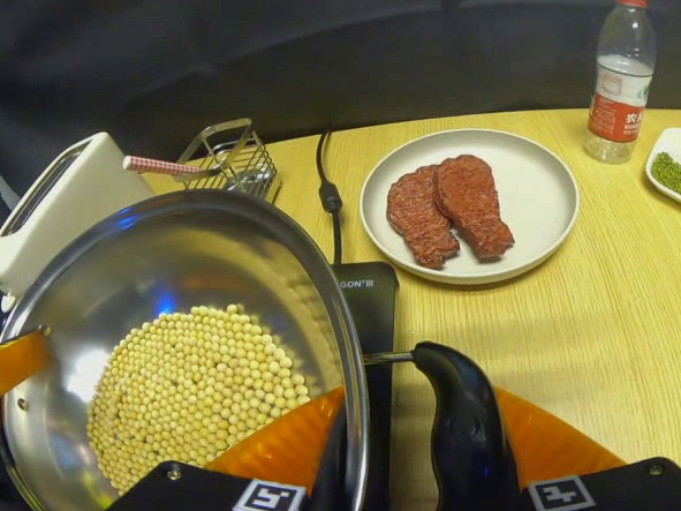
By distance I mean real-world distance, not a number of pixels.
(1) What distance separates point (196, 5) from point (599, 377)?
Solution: The distance separating point (196, 5) and point (599, 377) is roughly 60.1 cm.
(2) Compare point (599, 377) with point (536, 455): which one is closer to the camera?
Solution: Weighing point (599, 377) against point (536, 455) for camera distance, the nearer is point (536, 455).
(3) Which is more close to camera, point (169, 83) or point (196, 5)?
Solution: Weighing point (169, 83) against point (196, 5) for camera distance, the nearer is point (196, 5).
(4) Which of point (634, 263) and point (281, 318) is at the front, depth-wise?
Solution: Point (634, 263) and point (281, 318) differ in depth, and the closer of them is point (281, 318).
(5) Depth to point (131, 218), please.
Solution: Point (131, 218) has a depth from the camera of 21.2 cm.
